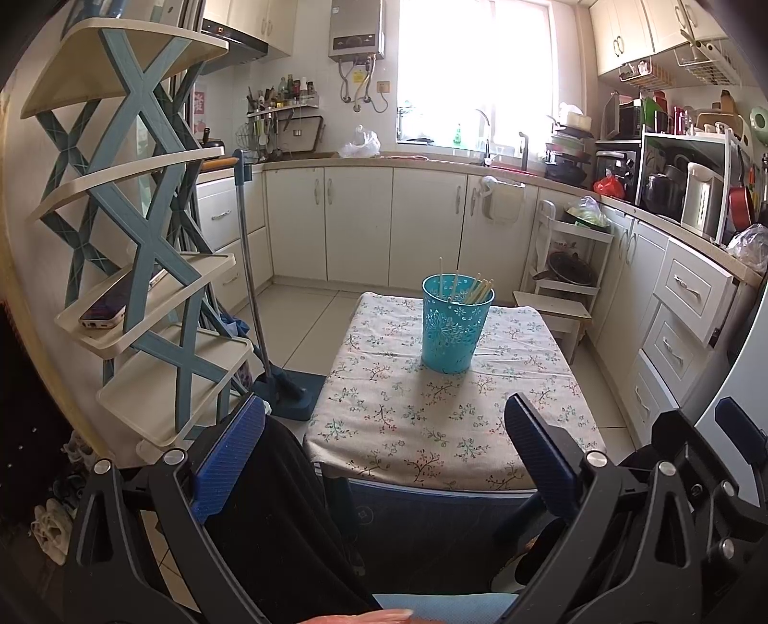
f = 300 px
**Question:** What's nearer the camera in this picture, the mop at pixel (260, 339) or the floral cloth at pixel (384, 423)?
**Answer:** floral cloth

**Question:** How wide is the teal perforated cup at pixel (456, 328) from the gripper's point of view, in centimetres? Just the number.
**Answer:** 11.3

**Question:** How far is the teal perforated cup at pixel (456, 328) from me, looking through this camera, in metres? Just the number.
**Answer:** 0.491

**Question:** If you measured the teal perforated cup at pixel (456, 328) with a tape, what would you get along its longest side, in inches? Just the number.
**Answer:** 7.7

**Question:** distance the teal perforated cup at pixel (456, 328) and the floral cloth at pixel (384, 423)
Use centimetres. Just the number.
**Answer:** 19.8

